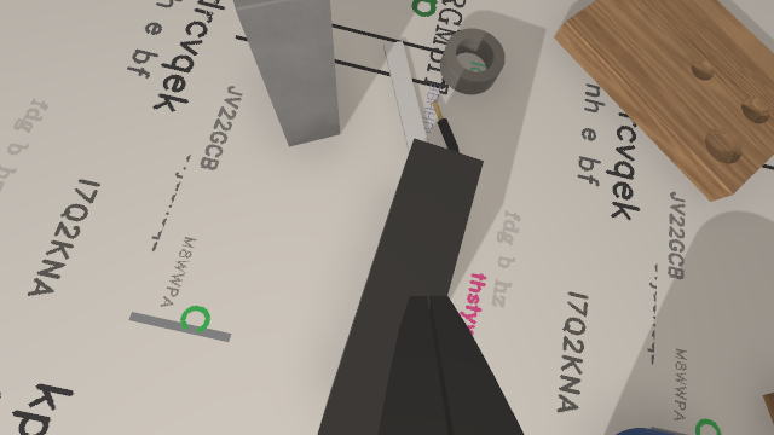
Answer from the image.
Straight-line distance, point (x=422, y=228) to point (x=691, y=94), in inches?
11.2

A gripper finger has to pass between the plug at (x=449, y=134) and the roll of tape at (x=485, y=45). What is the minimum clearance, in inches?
0.9

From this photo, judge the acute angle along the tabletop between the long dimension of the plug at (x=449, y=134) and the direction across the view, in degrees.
70

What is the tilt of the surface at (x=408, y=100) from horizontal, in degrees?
0

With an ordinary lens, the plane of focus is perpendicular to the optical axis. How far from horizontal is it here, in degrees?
15

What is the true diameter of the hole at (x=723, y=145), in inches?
1.2

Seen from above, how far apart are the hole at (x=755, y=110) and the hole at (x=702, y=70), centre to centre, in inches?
2.1

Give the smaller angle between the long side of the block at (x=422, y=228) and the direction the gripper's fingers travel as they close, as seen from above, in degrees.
72

